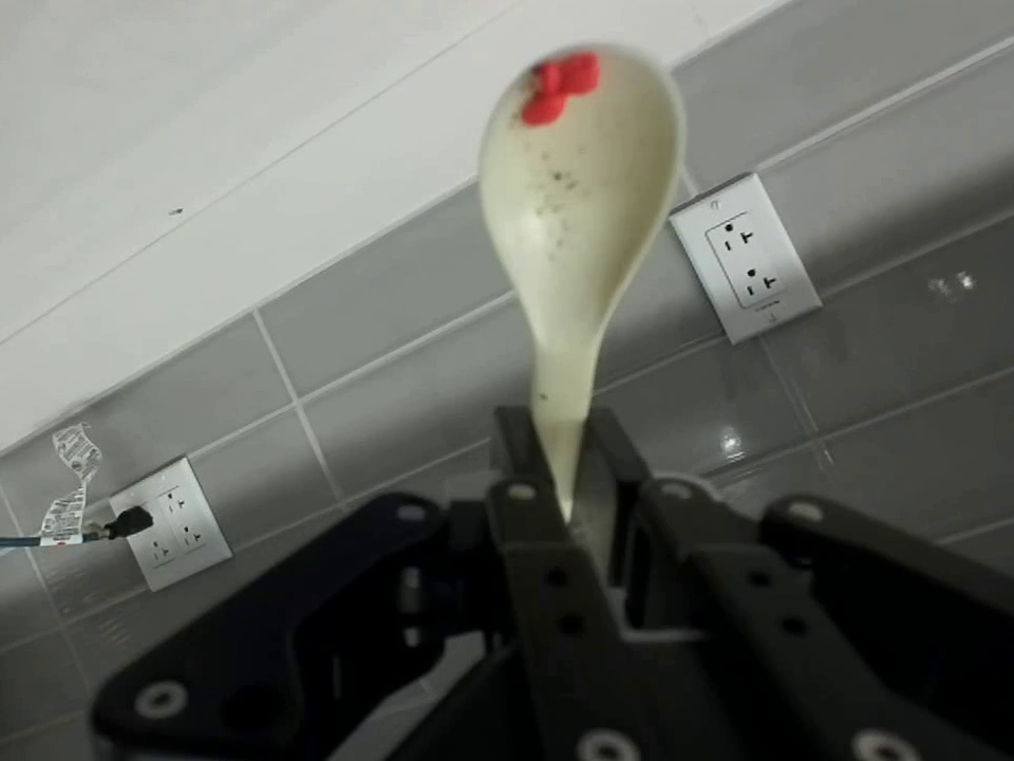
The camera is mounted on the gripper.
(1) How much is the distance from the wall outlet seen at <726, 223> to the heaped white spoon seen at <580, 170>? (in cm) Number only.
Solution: 49.5
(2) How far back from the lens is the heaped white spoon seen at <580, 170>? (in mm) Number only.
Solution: 142
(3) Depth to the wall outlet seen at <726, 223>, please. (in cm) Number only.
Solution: 58.4
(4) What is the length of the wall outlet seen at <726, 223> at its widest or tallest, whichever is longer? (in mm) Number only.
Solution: 111
